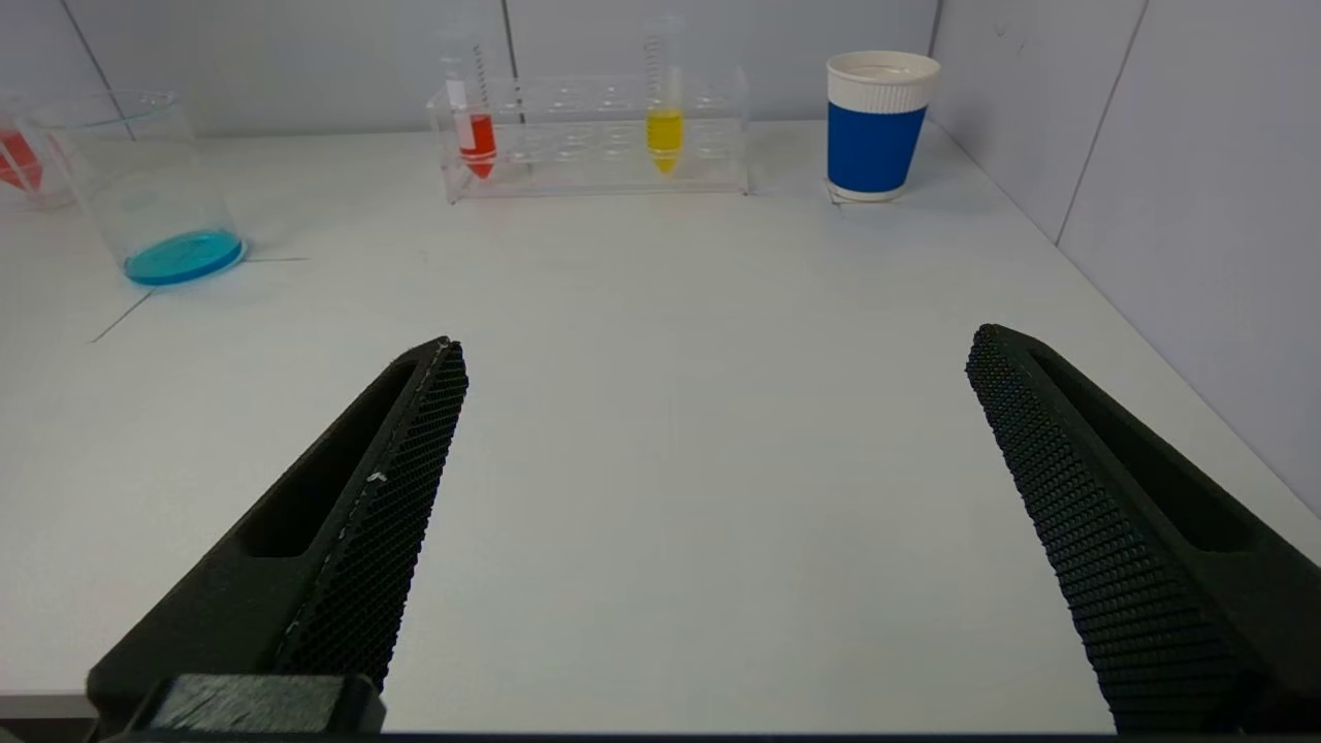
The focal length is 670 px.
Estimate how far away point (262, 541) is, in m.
0.079
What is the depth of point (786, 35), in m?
0.630
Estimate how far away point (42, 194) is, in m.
0.541
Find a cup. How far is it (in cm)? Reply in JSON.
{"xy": [878, 81], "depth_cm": 44.0}
